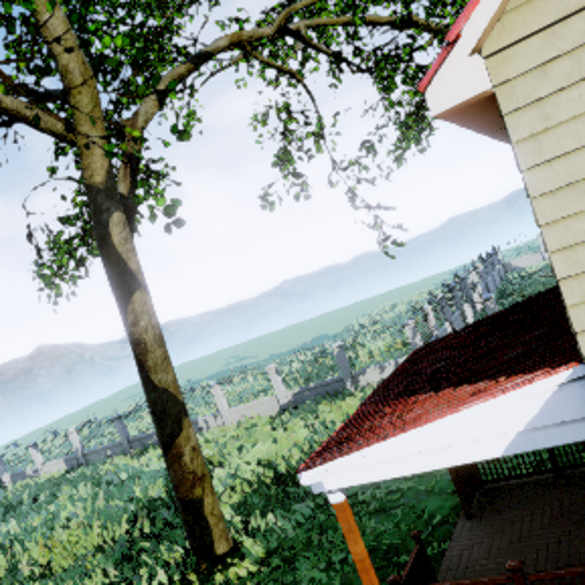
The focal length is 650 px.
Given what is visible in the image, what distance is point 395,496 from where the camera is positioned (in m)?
14.1

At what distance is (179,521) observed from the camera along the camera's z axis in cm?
1789

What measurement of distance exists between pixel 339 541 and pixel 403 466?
6597 mm

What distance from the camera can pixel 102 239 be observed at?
13.3 m

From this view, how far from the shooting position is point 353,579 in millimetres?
10924

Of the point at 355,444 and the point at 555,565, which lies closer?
the point at 355,444

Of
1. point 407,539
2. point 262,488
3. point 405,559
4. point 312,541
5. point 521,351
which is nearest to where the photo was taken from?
point 521,351

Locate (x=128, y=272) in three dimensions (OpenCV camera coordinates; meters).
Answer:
(-3.40, -0.34, 13.27)

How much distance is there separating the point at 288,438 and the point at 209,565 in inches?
355

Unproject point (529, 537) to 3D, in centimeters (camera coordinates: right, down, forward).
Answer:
(354, 373, 955)

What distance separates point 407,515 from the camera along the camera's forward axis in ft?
42.3

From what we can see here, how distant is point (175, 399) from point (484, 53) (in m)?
9.69

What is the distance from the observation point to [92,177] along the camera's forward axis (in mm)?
13308

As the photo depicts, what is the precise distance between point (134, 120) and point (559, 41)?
35.1 ft

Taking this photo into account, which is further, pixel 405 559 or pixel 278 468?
pixel 278 468

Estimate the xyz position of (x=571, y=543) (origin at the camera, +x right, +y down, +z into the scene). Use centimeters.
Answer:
(393, 359, 898)

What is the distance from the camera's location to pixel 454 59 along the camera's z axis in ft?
18.7

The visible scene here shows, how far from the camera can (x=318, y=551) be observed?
12180 mm

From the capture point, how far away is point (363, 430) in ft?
25.0

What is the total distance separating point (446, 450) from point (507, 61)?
362 cm

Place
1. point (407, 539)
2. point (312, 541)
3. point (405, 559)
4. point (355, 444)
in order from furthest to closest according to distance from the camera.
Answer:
point (312, 541)
point (407, 539)
point (405, 559)
point (355, 444)

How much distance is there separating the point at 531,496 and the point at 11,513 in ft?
81.8

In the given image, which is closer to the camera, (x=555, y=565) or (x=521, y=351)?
(x=521, y=351)
